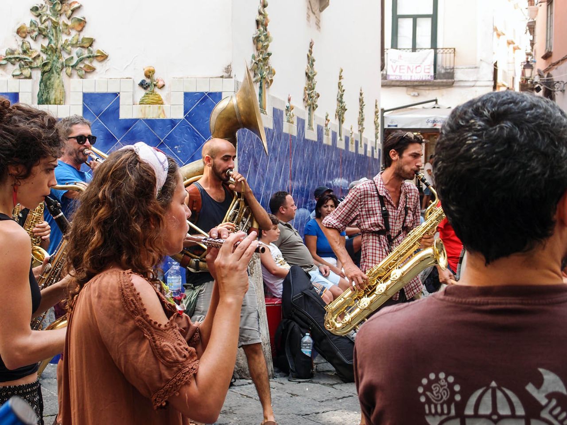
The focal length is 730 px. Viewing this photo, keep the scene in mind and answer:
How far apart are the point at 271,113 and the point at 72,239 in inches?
215

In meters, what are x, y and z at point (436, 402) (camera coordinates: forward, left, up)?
(1.23, -0.26, -0.32)

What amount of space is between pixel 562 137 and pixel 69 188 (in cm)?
298

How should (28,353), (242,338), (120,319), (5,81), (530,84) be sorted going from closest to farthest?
(120,319) → (28,353) → (242,338) → (5,81) → (530,84)

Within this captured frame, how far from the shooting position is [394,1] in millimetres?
24953

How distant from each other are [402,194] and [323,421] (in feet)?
5.16

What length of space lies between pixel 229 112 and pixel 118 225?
145 inches

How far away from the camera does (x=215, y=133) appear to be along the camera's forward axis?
5605 millimetres

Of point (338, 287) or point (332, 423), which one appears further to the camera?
point (338, 287)

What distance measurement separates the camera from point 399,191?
195 inches

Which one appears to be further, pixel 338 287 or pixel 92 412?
pixel 338 287

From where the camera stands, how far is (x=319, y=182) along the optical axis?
32.8ft

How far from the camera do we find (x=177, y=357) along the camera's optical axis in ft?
5.74

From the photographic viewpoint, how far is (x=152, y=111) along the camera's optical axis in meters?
6.09

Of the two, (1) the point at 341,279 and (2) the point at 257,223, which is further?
(1) the point at 341,279

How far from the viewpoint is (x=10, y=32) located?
6.31m

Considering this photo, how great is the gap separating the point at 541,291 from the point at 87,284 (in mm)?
1121

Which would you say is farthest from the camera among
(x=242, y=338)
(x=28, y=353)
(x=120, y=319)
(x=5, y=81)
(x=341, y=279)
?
(x=341, y=279)

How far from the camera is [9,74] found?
6.36 meters

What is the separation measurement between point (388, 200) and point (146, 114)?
2337mm

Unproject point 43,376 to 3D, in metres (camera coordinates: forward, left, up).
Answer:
(5.57, 1.82, -1.24)

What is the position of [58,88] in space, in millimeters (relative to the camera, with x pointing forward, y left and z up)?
(6250, 1917, 1057)

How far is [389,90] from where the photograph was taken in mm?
24844
